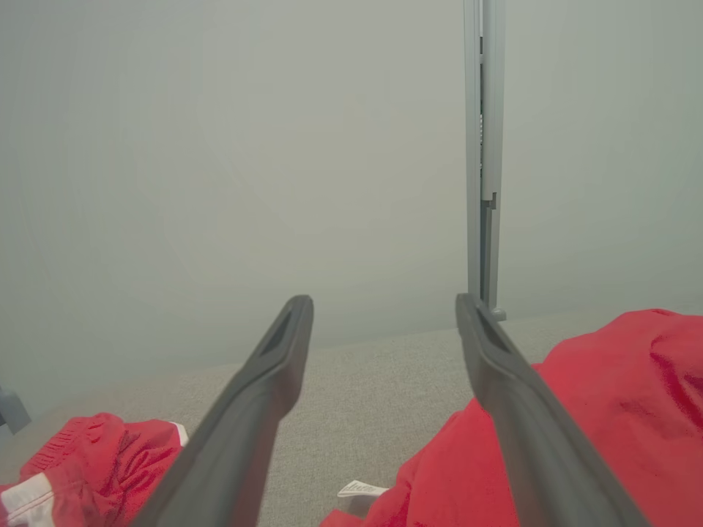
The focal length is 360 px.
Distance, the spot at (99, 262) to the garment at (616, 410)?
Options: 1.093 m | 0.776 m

0.776 m

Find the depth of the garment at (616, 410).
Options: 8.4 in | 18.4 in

8.4 in

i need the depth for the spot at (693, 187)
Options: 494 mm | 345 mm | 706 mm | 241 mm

706 mm

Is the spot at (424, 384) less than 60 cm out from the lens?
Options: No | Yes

Yes

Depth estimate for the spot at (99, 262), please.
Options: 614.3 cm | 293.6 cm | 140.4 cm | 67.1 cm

67.1 cm

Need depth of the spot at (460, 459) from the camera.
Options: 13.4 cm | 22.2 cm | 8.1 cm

22.2 cm

